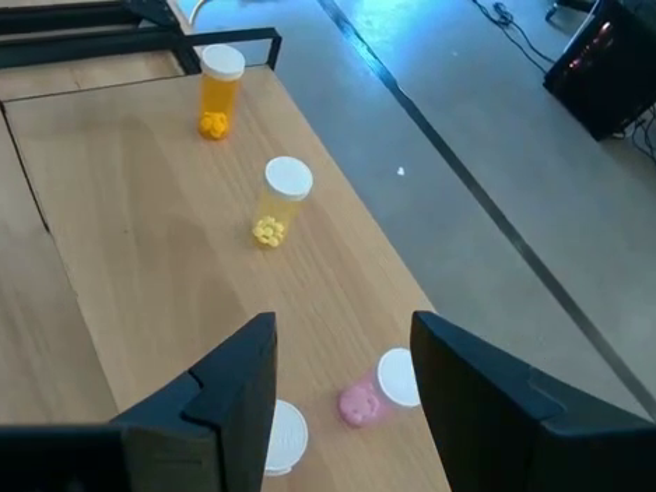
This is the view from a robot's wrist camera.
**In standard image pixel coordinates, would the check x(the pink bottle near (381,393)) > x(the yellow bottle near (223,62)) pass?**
yes

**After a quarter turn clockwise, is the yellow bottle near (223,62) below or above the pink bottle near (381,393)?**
above

